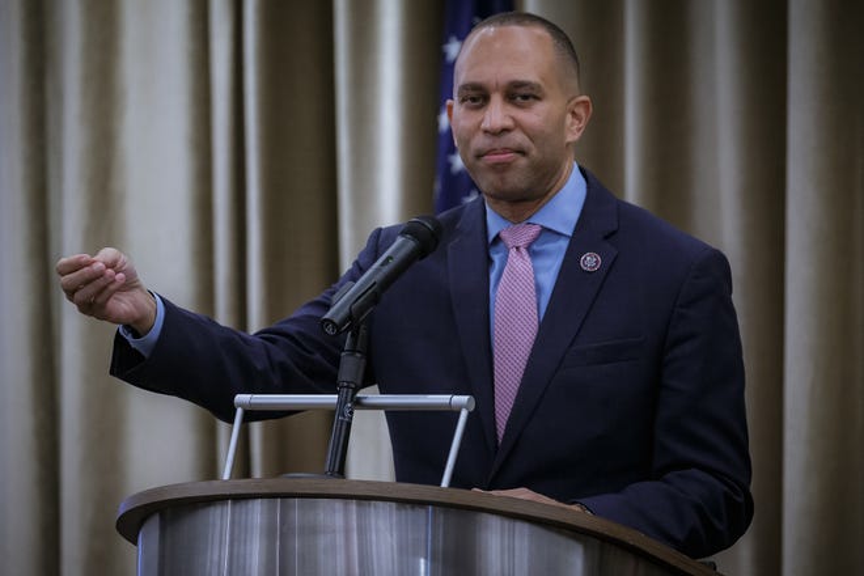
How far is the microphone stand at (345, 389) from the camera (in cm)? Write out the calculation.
Edge pixels: (358, 323), (336, 477)
Physical size parallel to the image plane ≈ 17.4 cm
Size in the image = √((358 − 336)² + (477 − 323)²) = 156 px
Focal length ≈ 5330 px
Depth = focal length × physical size ÷ size in the image = 5330 × 17.4 ÷ 156 = 594.5 cm
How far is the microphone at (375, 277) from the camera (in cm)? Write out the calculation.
Edge pixels: (325, 331), (437, 219)
Physical size parallel to the image plane ≈ 17.9 cm
Size in the image = √((437 − 325)² + (331 − 219)²) = 158 px
Depth = focal length × physical size ÷ size in the image = 5330 × 17.9 ÷ 158 = 603.8 cm
